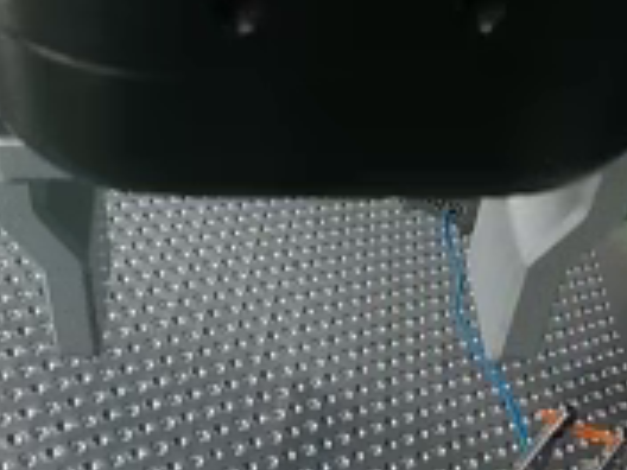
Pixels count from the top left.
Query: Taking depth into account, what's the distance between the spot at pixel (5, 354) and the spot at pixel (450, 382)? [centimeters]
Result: 29.1 cm
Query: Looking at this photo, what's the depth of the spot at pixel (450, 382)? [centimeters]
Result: 70.5 cm
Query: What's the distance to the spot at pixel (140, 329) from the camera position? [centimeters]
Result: 62.6 cm
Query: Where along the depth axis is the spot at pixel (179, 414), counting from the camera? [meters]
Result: 0.578 m
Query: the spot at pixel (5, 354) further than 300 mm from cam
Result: yes
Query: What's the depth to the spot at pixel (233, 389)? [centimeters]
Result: 61.3 cm
